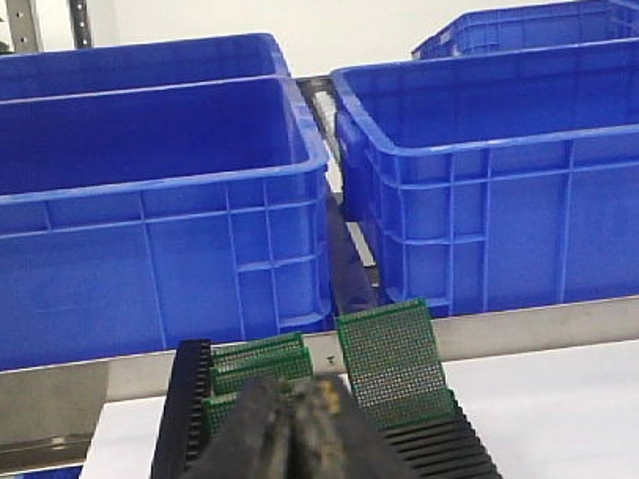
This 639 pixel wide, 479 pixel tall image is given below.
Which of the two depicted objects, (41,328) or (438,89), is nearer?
(41,328)

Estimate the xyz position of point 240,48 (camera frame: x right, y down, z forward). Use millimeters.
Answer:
(-117, -280, 1132)

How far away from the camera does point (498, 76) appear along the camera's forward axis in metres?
0.877

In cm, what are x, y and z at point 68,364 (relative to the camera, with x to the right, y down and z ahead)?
(-19.9, 9.9, 60.4)

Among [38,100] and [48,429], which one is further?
[38,100]

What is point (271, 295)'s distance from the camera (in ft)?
2.007

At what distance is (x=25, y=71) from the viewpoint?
1.108 m

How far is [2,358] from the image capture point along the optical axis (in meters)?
0.607

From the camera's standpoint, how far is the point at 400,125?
882mm

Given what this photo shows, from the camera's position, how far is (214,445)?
3.80 inches

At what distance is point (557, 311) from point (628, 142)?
0.144m

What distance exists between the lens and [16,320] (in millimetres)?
595

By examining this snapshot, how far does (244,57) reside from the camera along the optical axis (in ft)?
3.726

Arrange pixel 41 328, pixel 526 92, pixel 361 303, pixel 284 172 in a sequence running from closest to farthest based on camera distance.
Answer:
pixel 284 172
pixel 41 328
pixel 361 303
pixel 526 92

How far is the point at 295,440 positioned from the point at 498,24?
188.9 cm

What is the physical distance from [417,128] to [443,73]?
6.6 cm

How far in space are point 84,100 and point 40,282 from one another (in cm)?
30.9

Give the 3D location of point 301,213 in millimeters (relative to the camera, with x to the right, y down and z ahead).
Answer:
(-14, -20, 586)

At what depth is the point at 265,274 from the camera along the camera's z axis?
604 mm

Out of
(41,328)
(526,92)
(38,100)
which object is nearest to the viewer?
(41,328)

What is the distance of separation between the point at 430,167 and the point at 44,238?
293 mm

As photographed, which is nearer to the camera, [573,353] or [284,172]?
[284,172]

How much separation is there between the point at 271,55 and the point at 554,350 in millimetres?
534
